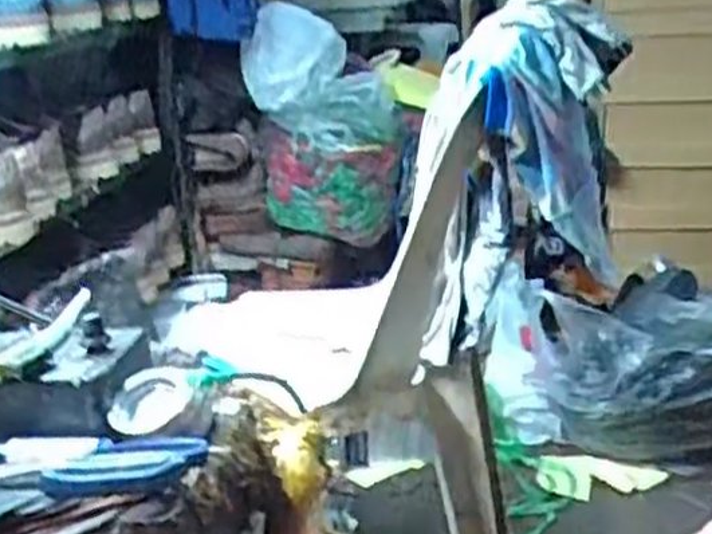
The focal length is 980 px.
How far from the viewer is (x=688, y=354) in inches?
62.93

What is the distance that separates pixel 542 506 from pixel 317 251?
0.711m

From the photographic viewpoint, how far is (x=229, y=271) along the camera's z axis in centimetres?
197.6

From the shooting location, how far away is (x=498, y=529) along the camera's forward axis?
1.165 metres

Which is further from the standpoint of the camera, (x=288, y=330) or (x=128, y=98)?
(x=128, y=98)

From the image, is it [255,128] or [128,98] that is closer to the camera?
[128,98]

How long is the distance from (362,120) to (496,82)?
91.5 centimetres

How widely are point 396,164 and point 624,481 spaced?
2.336 feet

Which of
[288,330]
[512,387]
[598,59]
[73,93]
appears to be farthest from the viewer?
[512,387]

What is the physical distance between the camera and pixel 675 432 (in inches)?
62.96

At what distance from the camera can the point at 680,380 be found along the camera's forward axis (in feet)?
5.232

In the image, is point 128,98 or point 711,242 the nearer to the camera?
point 128,98

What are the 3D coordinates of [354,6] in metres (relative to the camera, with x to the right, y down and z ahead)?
(-0.004, -0.661, 2.490)

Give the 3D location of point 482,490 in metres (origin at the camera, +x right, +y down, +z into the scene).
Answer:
(0.146, 0.259, 1.136)

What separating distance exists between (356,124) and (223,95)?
0.272 metres

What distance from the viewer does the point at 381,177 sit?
6.241 feet

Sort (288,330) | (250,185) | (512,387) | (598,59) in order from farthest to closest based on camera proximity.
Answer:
(250,185) → (512,387) → (288,330) → (598,59)

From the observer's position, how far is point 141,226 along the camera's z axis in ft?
5.581

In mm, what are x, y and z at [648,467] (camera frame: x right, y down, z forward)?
(480, 329, 1612)

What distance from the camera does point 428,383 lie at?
3.558 feet

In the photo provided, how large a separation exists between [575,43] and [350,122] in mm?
887

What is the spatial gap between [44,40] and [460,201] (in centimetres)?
67.5

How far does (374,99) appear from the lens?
70.83 inches
